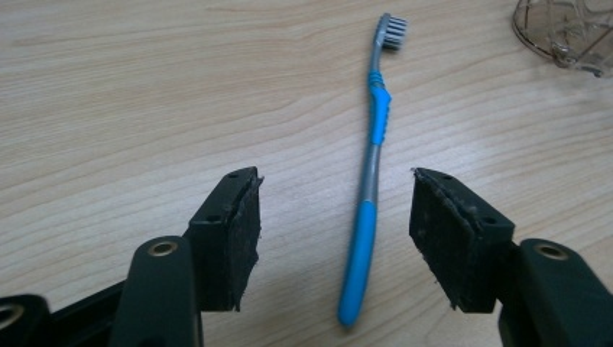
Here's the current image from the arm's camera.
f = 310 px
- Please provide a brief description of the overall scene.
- A blue and grey toothbrush lies on a light surface with a wood-grain pattern, between two black gripper fingers. Part of a transparent, brownish container is visible in the upper right corner.
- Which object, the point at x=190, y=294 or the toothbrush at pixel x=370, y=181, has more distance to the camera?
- The toothbrush at pixel x=370, y=181
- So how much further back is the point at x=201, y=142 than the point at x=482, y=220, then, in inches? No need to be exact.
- Roughly 3 inches
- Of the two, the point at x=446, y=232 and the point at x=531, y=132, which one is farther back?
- The point at x=531, y=132
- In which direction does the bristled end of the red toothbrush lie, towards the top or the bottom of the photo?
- The toothbrush is blue and grey rather than red, and its bristled end lies towards the top of the photo.
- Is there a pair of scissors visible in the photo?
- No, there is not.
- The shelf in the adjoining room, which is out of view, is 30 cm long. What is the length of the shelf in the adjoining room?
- 30 cm
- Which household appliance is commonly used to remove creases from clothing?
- An iron
